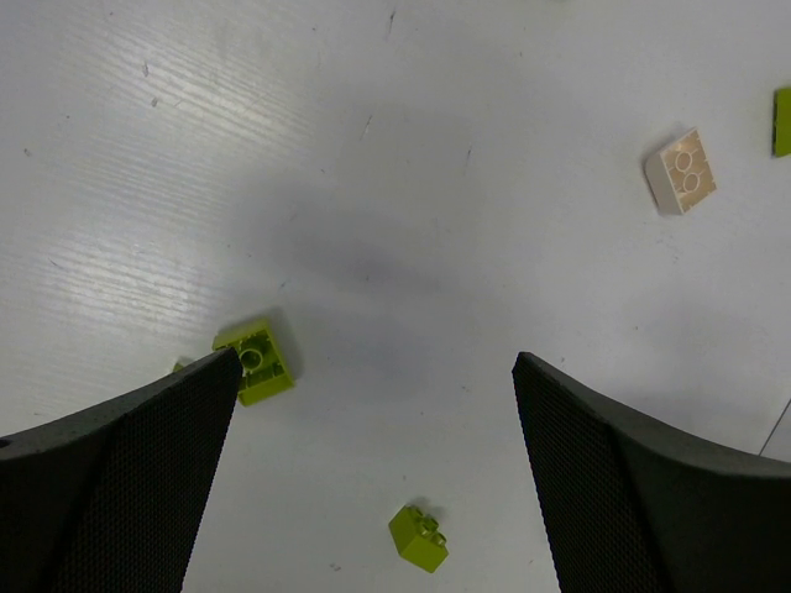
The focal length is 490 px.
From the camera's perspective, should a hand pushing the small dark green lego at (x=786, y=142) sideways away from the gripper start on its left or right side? left
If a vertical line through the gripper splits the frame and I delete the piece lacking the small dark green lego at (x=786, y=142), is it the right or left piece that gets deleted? left
